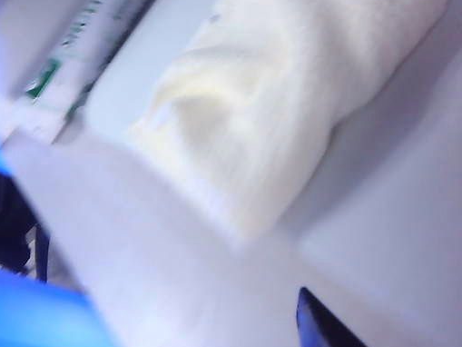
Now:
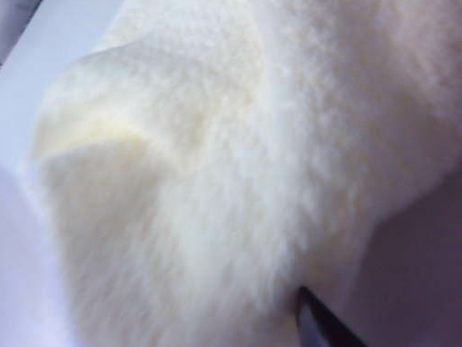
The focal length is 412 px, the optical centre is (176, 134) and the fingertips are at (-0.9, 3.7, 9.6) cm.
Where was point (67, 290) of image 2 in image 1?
[186, 154]
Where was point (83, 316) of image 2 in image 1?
[196, 164]
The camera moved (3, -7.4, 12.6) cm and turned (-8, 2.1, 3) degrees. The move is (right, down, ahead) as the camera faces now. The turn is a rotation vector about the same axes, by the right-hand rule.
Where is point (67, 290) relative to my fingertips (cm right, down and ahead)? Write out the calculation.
Same point in image 1: (186, 154)
Lens distortion: small
Corrected for the turn = (186, 154) rotated by (8, -2.1, -3) degrees = (170, 96)
Parallax in y = 96 - 290 = -194 px
Pixels from centre = 96 - 134 = -38 px
Depth = (focal length * move down - pixels from centre * move ahead) / parallax = (412 * (-7.4) - (-38) * 12.6) / (-194) = (-3048.8 - (-478.8)) / (-194) = -2570 / (-194) = 13.2 cm
Right of the camera = (x - centre x) * depth / focal length = (67 - 176) * 13.2 / 412 = -3.5 cm
Down from the camera = (y - centre y) * depth / focal length = (290 - 134) * 13.2 / 412 = 5.0 cm
Offset = (right, down, depth) - fingertips = (-3.5, 5.0, 13.2) - (-0.9, 3.7, 9.6) = (-2.6, 1.3, 3.6) cm
Would the fingertips close on that exact spot? no
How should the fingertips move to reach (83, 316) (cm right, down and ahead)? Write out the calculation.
Same point in image 1: (196, 164)
Lens distortion: small
Corrected for the turn = (196, 164) rotated by (8, -2.1, -3) degrees = (181, 106)
Parallax in y = 106 - 316 = -210 px
Pixels from centre = 106 - 134 = -28 px
Depth = (focal length * move down - pixels from centre * move ahead) / parallax = (412 * (-7.4) - (-28) * 12.6) / (-210) = (-3048.8 - (-352.8)) / (-210) = -2696 / (-210) = 12.8 cm
Right of the camera = (x - centre x) * depth / focal length = (83 - 176) * 12.8 / 412 = -2.9 cm
Down from the camera = (y - centre y) * depth / focal length = (316 - 134) * 12.8 / 412 = 5.7 cm
Offset = (right, down, depth) - fingertips = (-2.9, 5.7, 12.8) - (-0.9, 3.7, 9.6) = (-2.0, 2.0, 3.2) cm
Would the fingertips close on that exact spot? no
